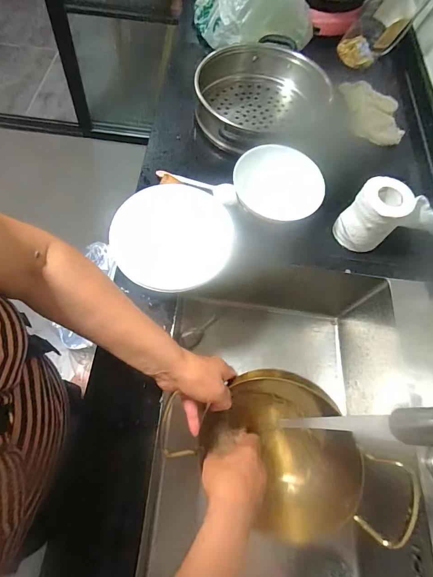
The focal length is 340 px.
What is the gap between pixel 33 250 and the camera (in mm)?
311

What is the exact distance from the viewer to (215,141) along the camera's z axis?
0.679 meters

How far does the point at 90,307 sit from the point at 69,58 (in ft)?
4.812

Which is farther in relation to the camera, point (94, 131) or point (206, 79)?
point (94, 131)

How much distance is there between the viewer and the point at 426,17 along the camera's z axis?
2.582 feet

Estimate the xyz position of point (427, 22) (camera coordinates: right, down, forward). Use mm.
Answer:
(463, -599, 779)

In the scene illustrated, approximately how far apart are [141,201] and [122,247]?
0.343 feet

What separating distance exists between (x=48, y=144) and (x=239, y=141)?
4.544 feet

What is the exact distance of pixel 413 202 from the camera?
55.1 cm

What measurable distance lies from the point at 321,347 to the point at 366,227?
0.276 m

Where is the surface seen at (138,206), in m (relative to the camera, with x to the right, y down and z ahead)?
(-0.144, -0.150, 0.590)

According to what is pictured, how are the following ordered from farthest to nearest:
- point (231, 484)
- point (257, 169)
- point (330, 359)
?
1. point (330, 359)
2. point (257, 169)
3. point (231, 484)

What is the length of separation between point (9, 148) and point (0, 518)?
1.814 metres

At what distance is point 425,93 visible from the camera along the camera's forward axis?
0.758 meters

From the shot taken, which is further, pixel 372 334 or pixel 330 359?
pixel 330 359

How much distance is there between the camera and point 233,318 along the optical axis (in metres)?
0.729

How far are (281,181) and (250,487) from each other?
0.404 metres

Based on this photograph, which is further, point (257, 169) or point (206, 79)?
point (206, 79)

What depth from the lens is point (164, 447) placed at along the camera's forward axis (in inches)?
16.65

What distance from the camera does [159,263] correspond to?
69.3 cm

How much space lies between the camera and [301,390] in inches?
19.11

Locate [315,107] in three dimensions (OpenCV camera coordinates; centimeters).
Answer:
(21.6, -41.2, 77.0)

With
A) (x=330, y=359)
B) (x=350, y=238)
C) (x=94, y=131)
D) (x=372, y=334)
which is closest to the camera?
(x=350, y=238)
